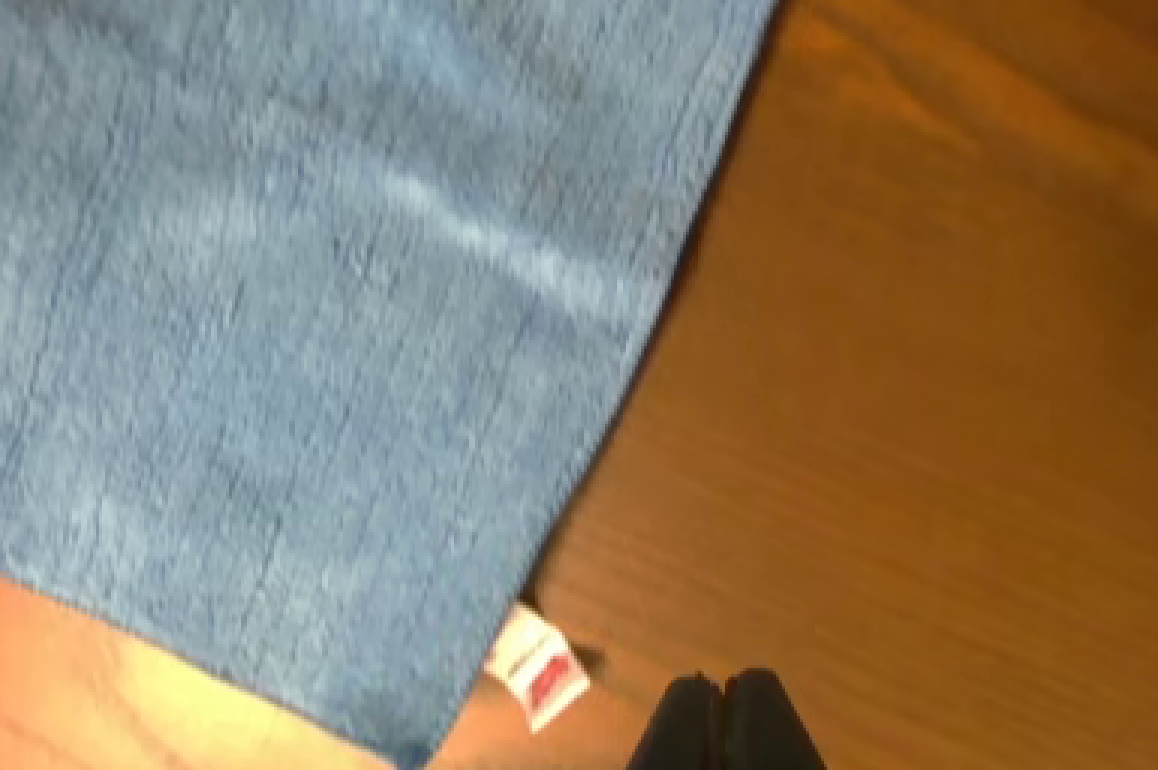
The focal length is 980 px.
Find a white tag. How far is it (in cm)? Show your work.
Pixel: (533, 666)
Edge pixels: (505, 626), (564, 705)
Apparent size = √((564 − 505)² + (705 − 626)²) = 99 px
Physical size ≈ 2.8 cm
Depth = focal length × physical size ÷ apparent size = 980 × 2.8 ÷ 99 = 27.7 cm
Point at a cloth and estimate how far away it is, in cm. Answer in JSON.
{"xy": [242, 124], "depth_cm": 25.4}
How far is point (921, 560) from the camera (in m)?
0.27
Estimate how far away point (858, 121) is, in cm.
25.5
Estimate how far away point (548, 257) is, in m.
0.26
